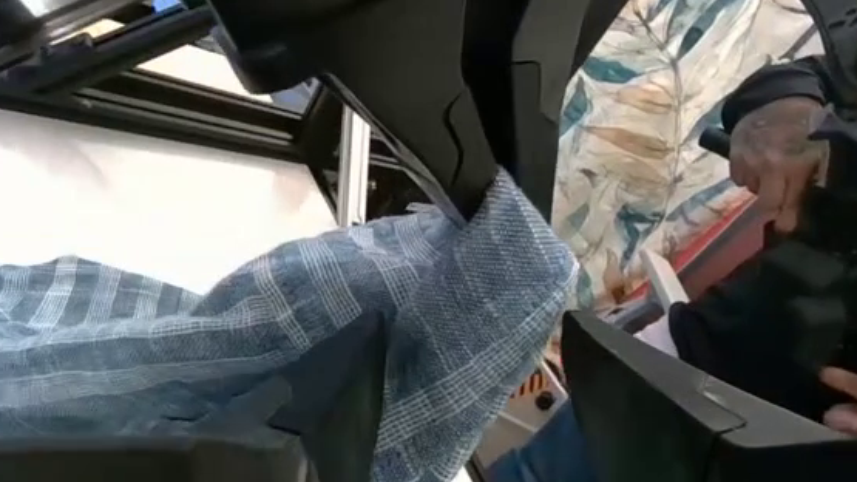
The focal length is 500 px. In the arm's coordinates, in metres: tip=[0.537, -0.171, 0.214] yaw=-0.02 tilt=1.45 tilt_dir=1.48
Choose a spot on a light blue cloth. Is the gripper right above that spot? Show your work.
Light blue cloth: at (448, 277)
Going straight down, the gripper lands at: (473, 336)
Offset right in the picture ≈ -0.011 m
Offset up in the picture ≈ 0.004 m
Picture right, in the arm's axes = (cos(yaw), sin(yaw)) = (cos(-0.02), sin(-0.02)) = (1.000, -0.020)
Picture up, in the arm's axes = (-sin(yaw), cos(yaw)) = (0.020, 1.000)
Move = offset right × picture right + offset up × picture up = -0.011 × (1.000, -0.020) + 0.004 × (0.020, 1.000) = (-0.011, 0.004) m
New position = tip + move = (0.537, -0.171) + (-0.011, 0.004) = (0.526, -0.167) m
Length of the move = √((-0.011)² + 0.004²) = 0.012 m
Lined up (within 0.02 m)? 0.012 < 0.02, so yes
